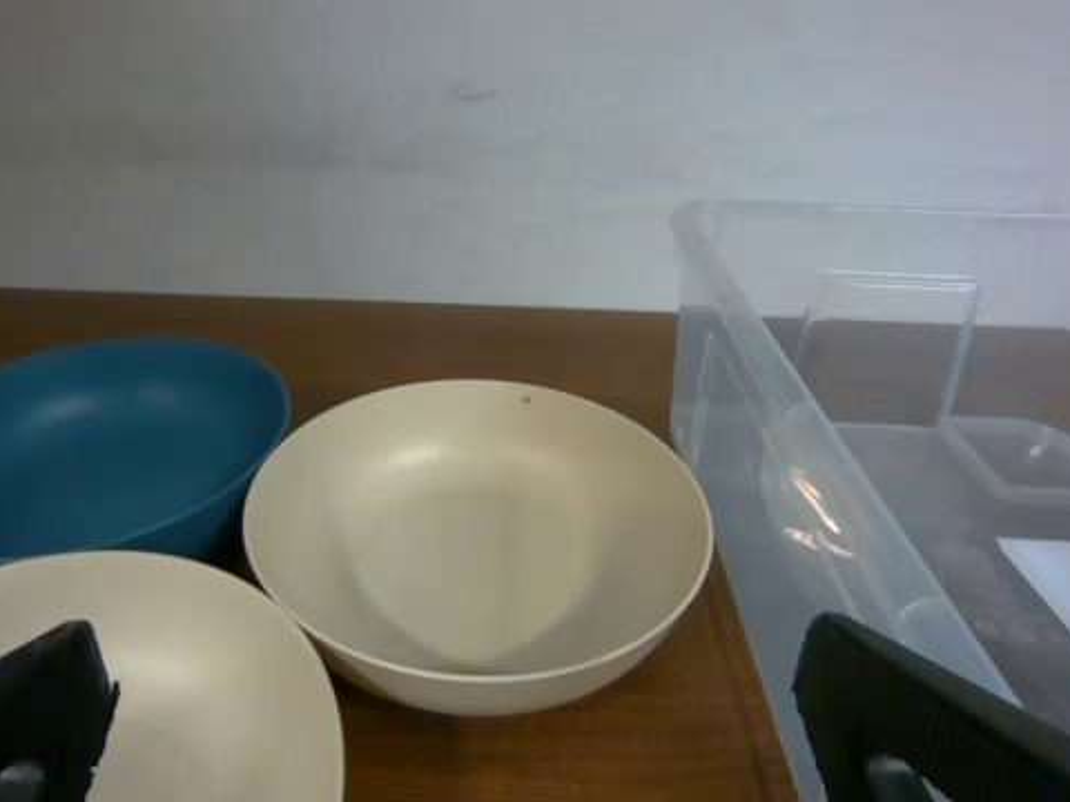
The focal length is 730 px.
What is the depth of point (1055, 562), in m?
0.347
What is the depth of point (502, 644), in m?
0.306
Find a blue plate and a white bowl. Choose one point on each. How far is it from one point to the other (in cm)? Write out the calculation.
Blue plate: pixel (94, 446), depth ≈ 42.6 cm
White bowl: pixel (475, 524), depth ≈ 37.1 cm
Offset in the image plane ≈ 22.7 cm
Depth offset = 42.6 − 37.1 = 5.5 cm
Distance = √(offset in the image plane² + depth offset²) = √(22.7² + 5.5²) = 23.4 cm
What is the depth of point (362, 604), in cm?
32.0
